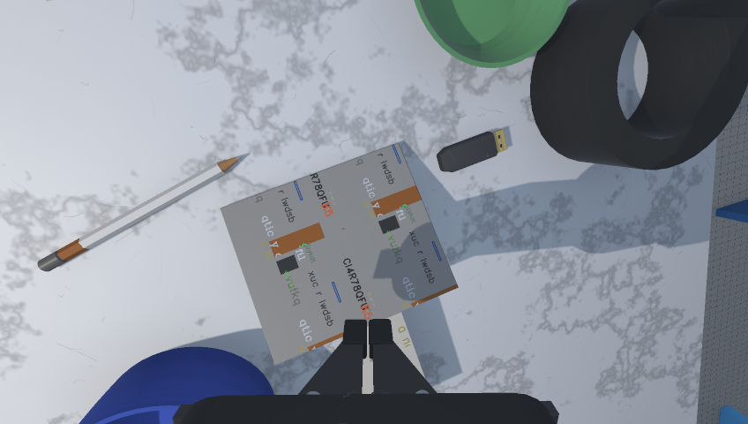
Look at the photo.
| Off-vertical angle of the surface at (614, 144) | 90° |
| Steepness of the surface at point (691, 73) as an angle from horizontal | 90° |
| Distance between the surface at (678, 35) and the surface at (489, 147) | 0.14 metres |
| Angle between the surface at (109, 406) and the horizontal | 89° |
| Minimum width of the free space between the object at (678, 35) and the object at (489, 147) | 0.03 metres |
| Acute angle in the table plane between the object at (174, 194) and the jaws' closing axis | 28° |
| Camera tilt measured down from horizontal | 72° |
